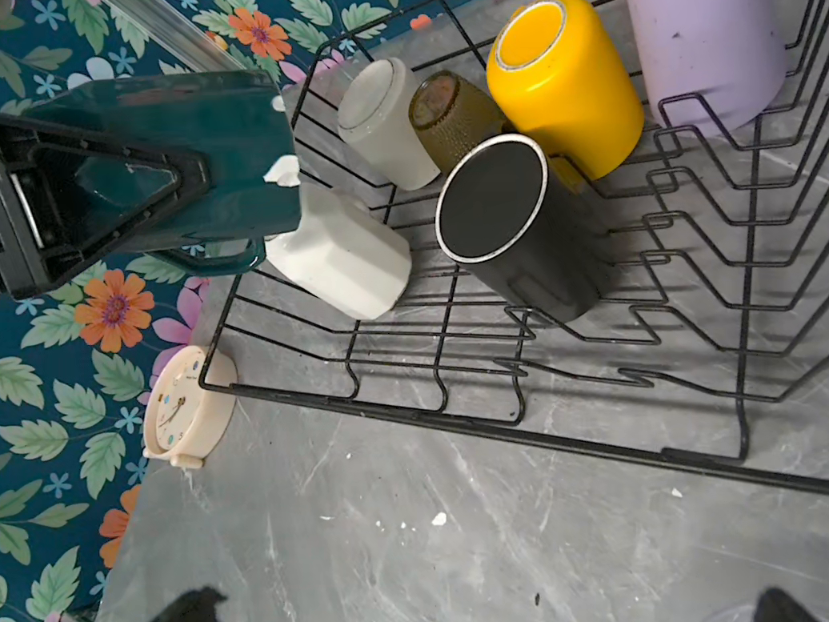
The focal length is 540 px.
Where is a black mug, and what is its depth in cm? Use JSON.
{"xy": [514, 227], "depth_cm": 29.4}
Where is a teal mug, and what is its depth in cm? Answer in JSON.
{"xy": [215, 114], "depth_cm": 25.9}
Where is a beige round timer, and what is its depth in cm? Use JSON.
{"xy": [189, 414], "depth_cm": 60.3}
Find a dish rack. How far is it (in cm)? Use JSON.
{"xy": [706, 374], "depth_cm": 33.2}
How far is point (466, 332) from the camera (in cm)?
45.3
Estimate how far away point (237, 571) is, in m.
0.514
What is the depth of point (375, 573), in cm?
42.1
